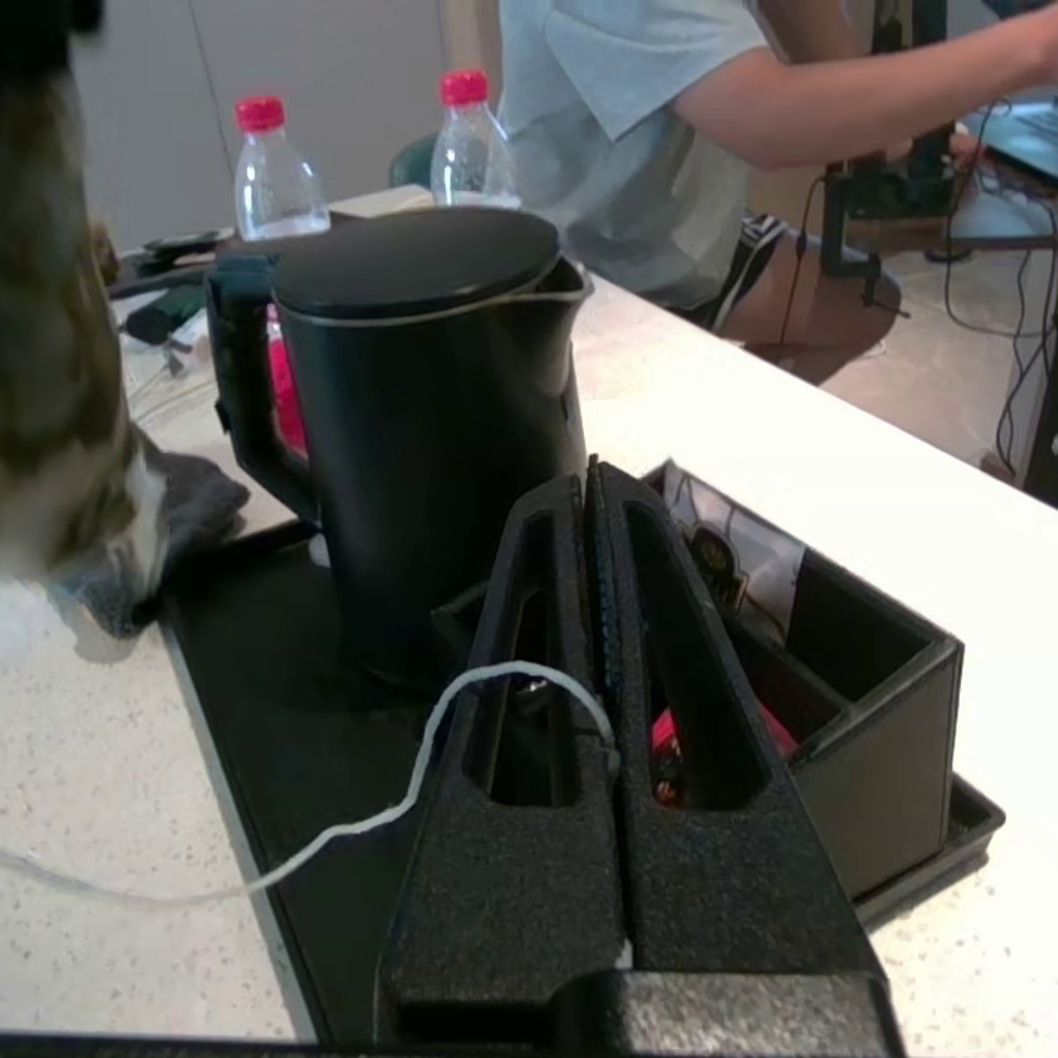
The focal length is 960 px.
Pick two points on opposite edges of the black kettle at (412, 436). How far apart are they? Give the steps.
True size: about 20.5 cm
Edge pixels: (391, 217), (437, 681)
Size in the image = sqrt((437 - 391)^2 + (681 - 217)^2) = 466 px
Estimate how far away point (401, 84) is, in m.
2.075
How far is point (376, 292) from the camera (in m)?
0.357
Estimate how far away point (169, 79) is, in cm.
188.6
